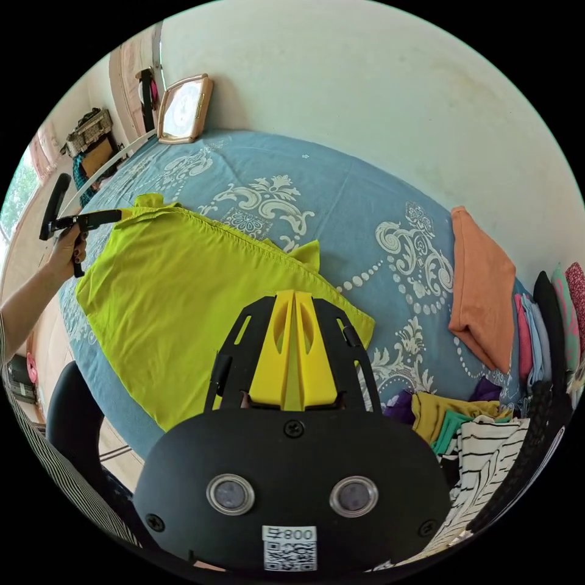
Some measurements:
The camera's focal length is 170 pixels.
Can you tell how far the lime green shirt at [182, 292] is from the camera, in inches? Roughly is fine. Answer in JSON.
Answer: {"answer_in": 15}
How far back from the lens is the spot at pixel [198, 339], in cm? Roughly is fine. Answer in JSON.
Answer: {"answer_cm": 33}
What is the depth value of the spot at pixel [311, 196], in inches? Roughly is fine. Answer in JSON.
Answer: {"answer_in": 20}
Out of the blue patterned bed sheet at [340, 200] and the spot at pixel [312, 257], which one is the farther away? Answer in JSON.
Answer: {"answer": "blue patterned bed sheet at [340, 200]"}
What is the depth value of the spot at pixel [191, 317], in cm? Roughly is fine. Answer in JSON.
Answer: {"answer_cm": 35}
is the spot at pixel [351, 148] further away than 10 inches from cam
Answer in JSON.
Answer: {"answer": true}
